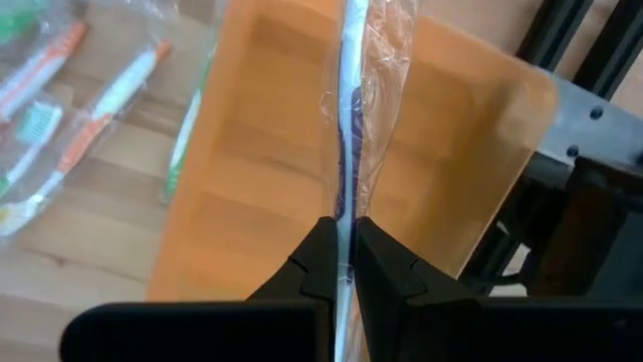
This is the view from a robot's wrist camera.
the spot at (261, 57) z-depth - 21 centimetres.
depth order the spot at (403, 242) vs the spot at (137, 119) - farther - The spot at (403, 242).
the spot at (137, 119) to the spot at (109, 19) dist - 6 centimetres.
